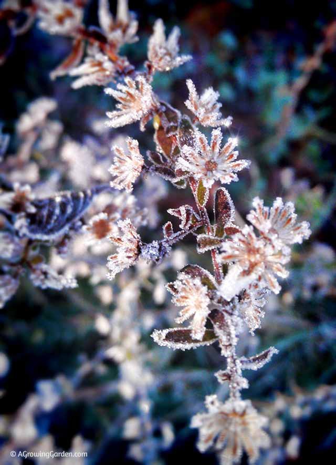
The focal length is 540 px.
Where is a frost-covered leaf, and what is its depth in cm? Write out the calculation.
Position in the image: (182, 338)
Edges: (151, 337), (216, 339)
Span in pixels = √((216 − 151)² + (339 − 337)²) = 65 px
Physical span ≈ 1.3 cm
Distance from the camera = focal length × physical span ÷ span in pixels = 540 × 1.3 ÷ 65 = 10.8 cm
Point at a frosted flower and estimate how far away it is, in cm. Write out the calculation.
Position in the image: (231, 430)
Edges: (195, 415), (269, 445)
Span in pixels = √((269 − 195)² + (445 − 415)²) = 80 px
Physical span ≈ 1.6 cm
Distance from the camera = focal length × physical span ÷ span in pixels = 540 × 1.6 ÷ 80 = 10.8 cm
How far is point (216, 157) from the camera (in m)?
0.103
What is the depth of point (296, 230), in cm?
10.0
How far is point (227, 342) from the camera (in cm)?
10.0
